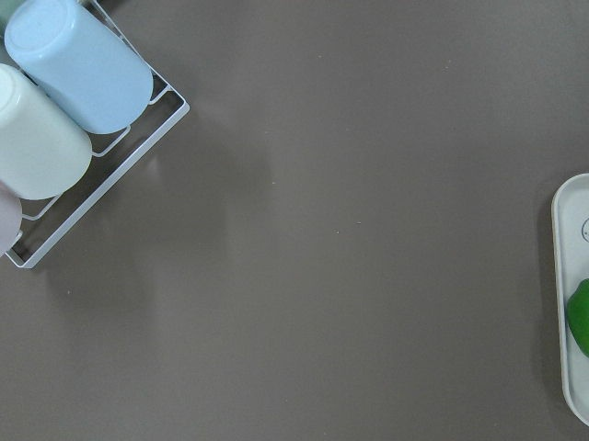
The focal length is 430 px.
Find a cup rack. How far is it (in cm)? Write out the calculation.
Location: (117, 152)
Endpoints: (8, 256), (172, 87)
Apparent size = sqrt((172 - 8)^2 + (256 - 87)^2) = 235 px
Real size ≈ 23.1 cm
Depth = focal length * real size / apparent size = 430 * 23.1 / 235 = 42.3 cm
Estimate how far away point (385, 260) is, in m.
0.396
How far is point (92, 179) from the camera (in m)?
0.428
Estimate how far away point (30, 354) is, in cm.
40.6
